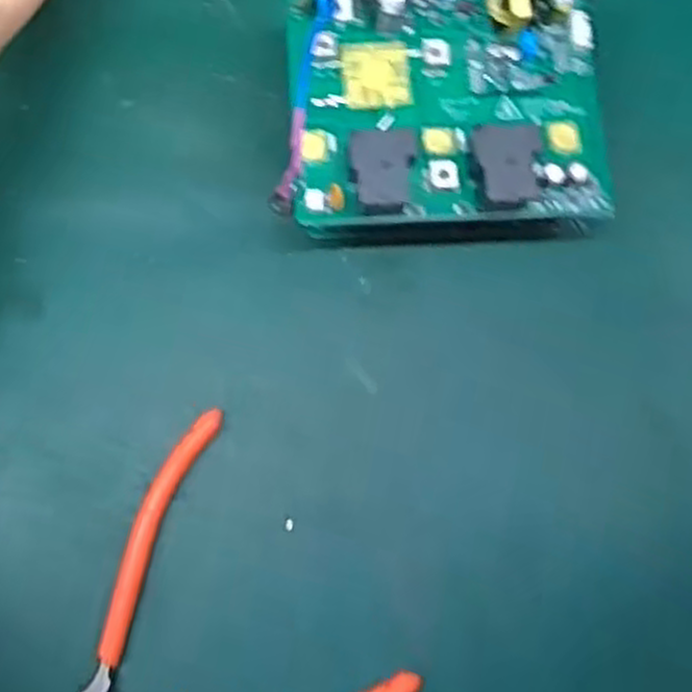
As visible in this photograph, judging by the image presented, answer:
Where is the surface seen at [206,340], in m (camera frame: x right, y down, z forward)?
(-0.064, -0.004, 0.372)

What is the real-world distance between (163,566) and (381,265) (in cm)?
16.1

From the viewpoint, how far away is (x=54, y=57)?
390 mm

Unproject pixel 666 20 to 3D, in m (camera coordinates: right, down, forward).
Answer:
(0.168, -0.172, 0.426)

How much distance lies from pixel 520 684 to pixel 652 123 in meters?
0.266

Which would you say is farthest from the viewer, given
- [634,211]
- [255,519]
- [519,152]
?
[634,211]

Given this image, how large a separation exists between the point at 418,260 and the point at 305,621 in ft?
0.530

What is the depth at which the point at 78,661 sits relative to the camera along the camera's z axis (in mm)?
350

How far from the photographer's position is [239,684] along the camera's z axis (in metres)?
0.353

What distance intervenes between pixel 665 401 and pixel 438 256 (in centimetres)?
11.8

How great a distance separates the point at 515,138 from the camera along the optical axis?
328 millimetres

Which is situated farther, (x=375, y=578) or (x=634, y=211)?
(x=634, y=211)

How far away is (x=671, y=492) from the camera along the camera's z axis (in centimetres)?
38.9

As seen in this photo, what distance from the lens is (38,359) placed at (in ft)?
1.205

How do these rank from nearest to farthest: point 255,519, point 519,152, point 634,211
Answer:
point 519,152 → point 255,519 → point 634,211

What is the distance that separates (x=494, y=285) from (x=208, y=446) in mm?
150

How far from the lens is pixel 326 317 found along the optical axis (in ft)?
1.236

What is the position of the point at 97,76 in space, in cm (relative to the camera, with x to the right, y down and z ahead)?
(-12.8, -13.8, 39.3)

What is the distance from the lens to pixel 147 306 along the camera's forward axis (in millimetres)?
374

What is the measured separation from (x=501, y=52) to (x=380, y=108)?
5.8cm

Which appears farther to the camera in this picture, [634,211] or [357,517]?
[634,211]

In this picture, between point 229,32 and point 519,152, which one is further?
point 229,32

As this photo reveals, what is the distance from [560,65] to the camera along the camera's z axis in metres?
0.351
